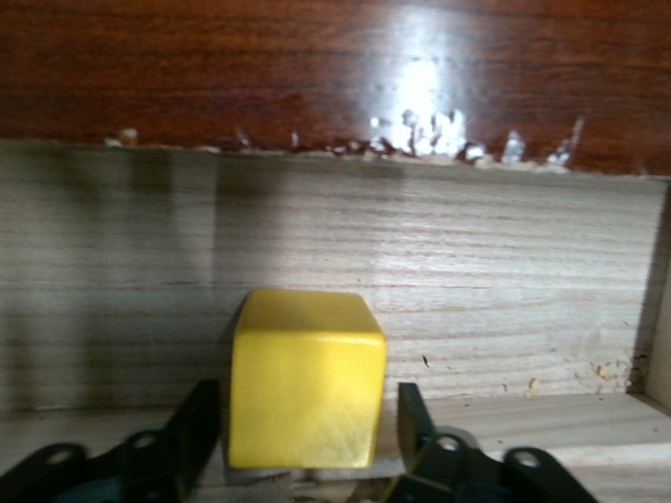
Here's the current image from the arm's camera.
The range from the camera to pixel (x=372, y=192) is 0.17 metres.
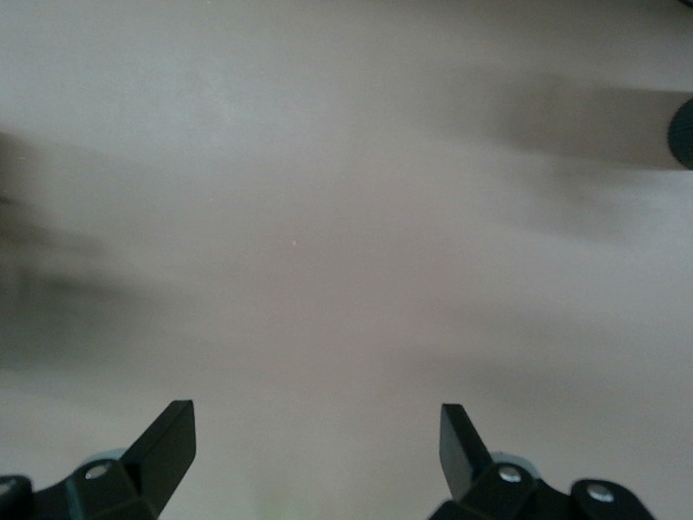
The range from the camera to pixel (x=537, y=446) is 0.62 metres.
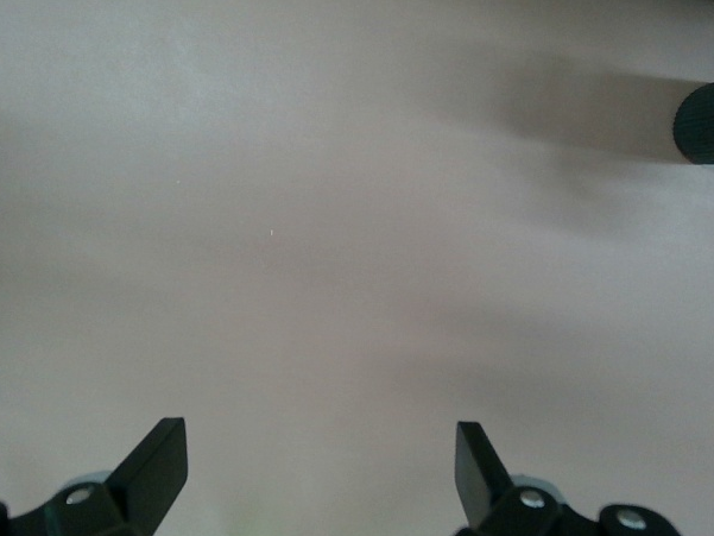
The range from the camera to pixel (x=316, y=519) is 0.66 metres.
